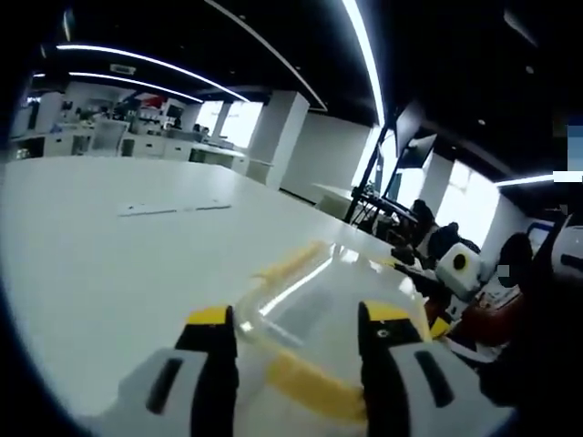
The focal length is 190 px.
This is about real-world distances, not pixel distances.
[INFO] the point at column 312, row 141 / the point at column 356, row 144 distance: 1.20 m
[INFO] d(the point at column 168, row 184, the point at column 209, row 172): 0.36 m
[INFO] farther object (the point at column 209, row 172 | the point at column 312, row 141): The point at column 312, row 141
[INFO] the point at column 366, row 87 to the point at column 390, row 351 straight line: 4.08 m
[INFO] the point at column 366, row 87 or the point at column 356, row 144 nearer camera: The point at column 366, row 87
